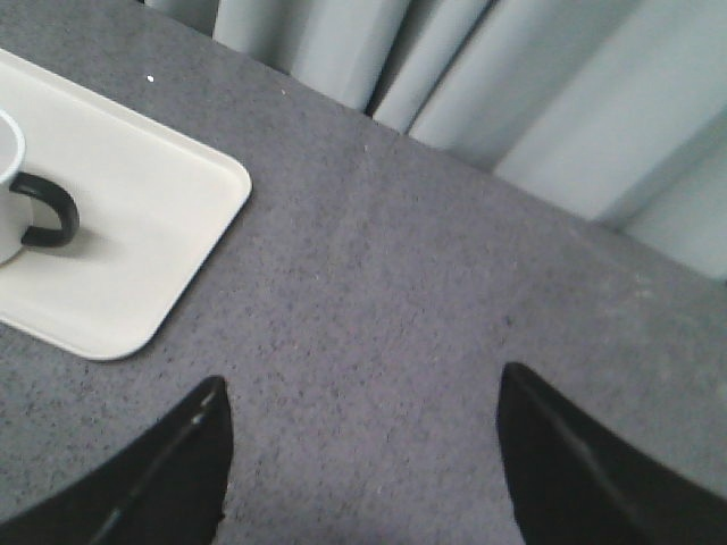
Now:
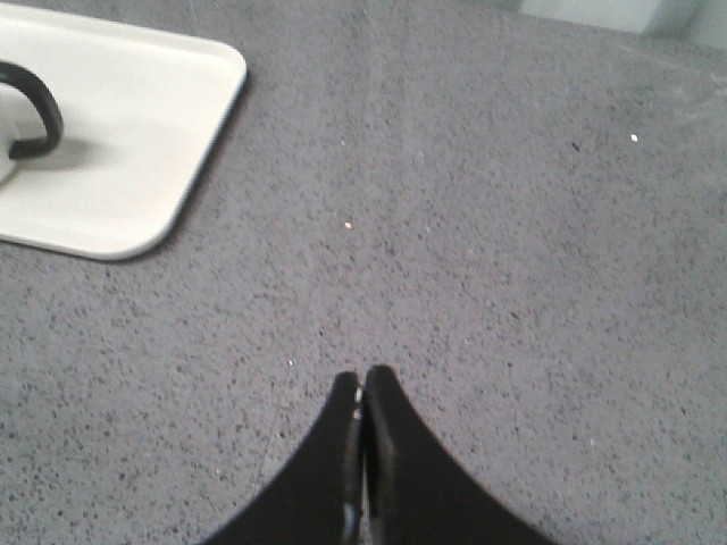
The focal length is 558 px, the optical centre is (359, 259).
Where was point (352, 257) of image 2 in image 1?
[302, 392]
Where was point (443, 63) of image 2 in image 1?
[419, 214]
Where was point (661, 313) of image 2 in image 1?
hidden
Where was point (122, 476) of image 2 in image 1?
out of view
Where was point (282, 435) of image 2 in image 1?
out of view
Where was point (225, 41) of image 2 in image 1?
[237, 151]
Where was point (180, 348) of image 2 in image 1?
hidden
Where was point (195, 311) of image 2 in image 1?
hidden
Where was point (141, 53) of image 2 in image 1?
[160, 149]
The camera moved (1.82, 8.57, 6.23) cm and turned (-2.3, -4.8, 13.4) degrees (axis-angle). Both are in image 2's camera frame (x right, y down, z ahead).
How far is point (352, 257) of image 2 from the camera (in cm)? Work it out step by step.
Same point in image 1: (302, 392)
Lens distortion: small
With the camera's turn undone = (302, 392) rotated by (2.3, 4.8, -13.4) degrees = (378, 372)
Parallax in y = 372 - 257 = 115 px
Pixels from centre = 372 - 259 = 113 px
Depth = (focal length × move down - pixels from centre × move ahead) / parallax = (558 × 8.57 - 113 × 6.23) / 115 = (4782.06 - 703.99) / 115 = 4078.07 / 115 = 35.5 cm
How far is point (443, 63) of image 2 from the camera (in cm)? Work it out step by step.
Same point in image 1: (419, 214)
Lens distortion: small
With the camera's turn undone = (419, 214) rotated by (2.3, 4.8, -13.4) degrees = (452, 172)
Parallax in y = 172 - 63 = 109 px
Pixels from centre = 172 - 259 = -87 px
Depth = (focal length × move down - pixels from centre × move ahead) / parallax = (558 × 8.57 - (-87) × 6.23) / 109 = (4782.06 - (-542.01)) / 109 = 5324.07 / 109 = 48.8 cm
